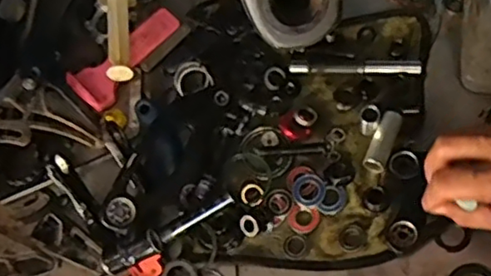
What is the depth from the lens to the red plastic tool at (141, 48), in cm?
58.5
